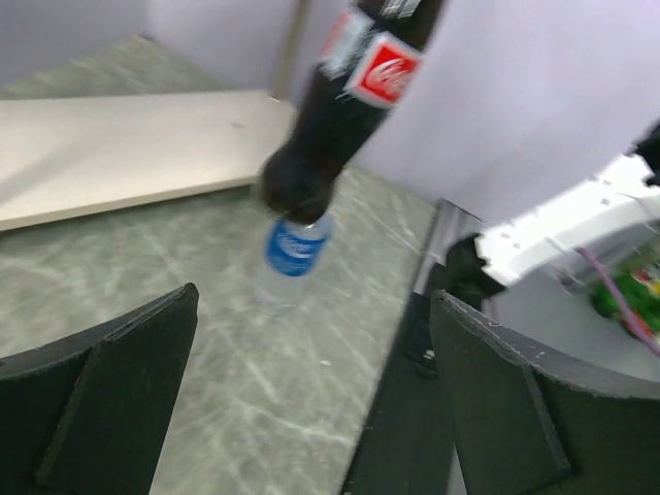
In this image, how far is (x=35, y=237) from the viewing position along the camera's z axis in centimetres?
48.7

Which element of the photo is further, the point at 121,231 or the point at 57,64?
the point at 57,64

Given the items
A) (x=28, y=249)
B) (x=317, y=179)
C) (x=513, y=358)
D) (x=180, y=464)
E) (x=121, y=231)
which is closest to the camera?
(x=513, y=358)

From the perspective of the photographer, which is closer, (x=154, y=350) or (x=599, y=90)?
(x=154, y=350)

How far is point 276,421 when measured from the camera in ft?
1.501

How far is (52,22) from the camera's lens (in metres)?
0.639

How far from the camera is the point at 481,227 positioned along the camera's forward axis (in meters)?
0.820

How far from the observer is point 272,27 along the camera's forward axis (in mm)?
736

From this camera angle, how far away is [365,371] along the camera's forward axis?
1.757ft

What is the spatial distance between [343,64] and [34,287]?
1.411ft

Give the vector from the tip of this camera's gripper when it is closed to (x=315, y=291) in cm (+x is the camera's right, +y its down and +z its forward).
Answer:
(-1.4, 4.2, 43.6)

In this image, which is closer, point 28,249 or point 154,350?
point 154,350

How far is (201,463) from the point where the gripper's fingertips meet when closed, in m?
0.348

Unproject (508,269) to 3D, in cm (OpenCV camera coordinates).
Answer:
(22.3, 2.4, 49.7)

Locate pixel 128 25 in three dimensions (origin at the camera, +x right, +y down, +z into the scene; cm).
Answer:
(-39.0, -43.9, 77.8)

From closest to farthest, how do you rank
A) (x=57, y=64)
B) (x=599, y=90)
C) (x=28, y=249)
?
(x=28, y=249), (x=599, y=90), (x=57, y=64)

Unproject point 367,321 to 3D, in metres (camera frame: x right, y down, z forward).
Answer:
(0.057, 0.103, 0.586)

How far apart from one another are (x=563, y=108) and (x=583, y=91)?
0.116ft

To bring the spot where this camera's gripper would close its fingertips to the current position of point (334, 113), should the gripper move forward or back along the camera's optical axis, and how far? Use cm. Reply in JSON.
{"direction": "forward", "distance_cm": 11.1}

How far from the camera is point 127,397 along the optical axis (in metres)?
0.099

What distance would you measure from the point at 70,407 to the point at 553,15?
0.721m

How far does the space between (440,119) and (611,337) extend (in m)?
0.521

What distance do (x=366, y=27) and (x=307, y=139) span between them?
8.3 centimetres

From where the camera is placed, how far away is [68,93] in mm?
652

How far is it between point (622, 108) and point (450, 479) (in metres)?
0.596

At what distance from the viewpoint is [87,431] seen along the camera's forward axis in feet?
0.270

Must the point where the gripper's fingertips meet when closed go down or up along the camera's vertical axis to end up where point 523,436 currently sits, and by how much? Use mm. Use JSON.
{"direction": "down", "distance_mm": 19}
